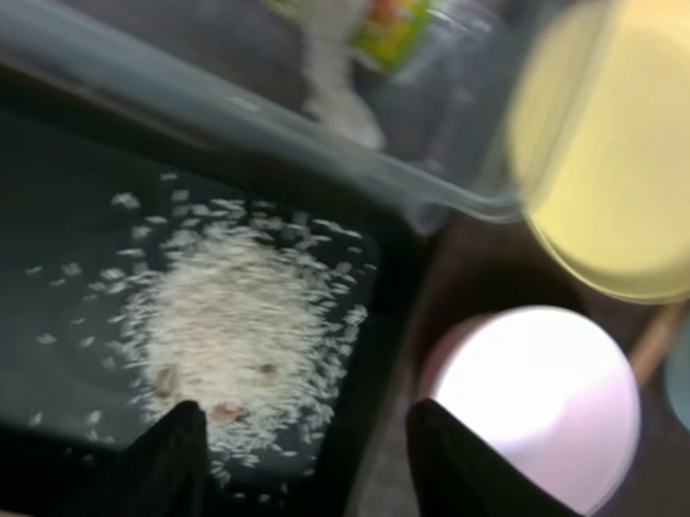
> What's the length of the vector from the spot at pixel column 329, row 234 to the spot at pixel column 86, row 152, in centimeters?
14 centimeters
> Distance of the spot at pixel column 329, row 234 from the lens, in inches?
11 inches
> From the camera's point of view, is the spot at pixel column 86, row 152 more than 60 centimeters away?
no
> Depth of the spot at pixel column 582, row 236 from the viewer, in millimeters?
306 millimeters
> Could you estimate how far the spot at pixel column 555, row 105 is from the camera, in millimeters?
292 millimeters
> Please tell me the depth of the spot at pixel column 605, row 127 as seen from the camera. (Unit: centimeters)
31 centimeters
